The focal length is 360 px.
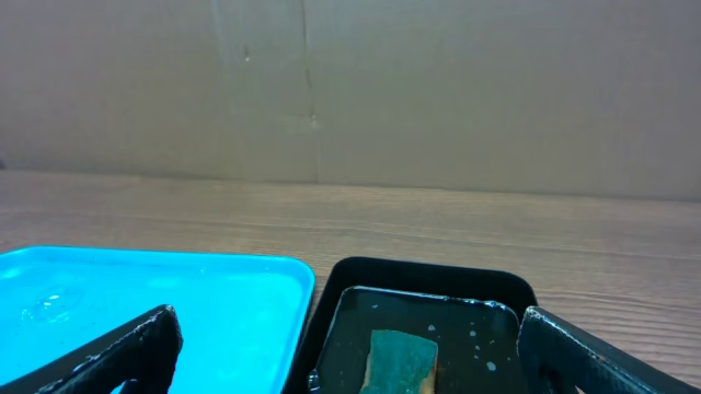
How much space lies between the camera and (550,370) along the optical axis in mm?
81

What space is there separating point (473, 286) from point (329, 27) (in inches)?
16.60

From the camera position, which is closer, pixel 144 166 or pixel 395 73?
pixel 395 73

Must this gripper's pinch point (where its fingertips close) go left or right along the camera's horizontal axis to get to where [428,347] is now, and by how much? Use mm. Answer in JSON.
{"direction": "right", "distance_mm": 64}

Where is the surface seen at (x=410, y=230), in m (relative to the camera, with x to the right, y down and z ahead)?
(0.089, 0.049, 0.501)

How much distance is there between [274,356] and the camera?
12.18 inches

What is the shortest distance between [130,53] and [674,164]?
90.2cm

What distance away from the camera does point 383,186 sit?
2.106 ft

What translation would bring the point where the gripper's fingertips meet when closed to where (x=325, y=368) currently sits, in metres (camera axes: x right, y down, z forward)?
(-0.018, 0.108, 0.199)

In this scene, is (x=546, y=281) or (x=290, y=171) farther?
(x=290, y=171)

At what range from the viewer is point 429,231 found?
0.496m

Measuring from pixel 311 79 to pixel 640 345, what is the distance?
525 millimetres

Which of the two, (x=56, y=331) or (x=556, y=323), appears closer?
(x=556, y=323)

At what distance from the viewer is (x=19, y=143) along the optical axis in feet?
2.491

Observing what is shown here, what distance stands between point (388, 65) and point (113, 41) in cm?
47.9

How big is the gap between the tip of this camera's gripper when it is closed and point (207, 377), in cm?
25.6

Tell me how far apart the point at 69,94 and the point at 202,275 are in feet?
1.757

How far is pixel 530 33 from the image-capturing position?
1.620 ft

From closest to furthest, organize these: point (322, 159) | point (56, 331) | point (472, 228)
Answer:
point (56, 331) → point (472, 228) → point (322, 159)

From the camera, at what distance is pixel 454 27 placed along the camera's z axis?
20.01 inches

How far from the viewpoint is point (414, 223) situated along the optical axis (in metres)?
0.517

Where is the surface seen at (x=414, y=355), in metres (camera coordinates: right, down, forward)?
(0.051, 0.122, 0.270)

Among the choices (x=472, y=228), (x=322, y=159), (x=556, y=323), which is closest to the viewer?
(x=556, y=323)

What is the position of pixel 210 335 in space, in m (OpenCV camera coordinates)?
(-0.128, 0.132, 0.332)

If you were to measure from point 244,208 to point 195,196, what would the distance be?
11.7 cm

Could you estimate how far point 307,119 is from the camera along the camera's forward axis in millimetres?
612

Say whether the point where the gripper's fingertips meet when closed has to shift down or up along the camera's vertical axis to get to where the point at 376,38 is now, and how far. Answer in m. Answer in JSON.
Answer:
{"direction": "up", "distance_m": 0.271}
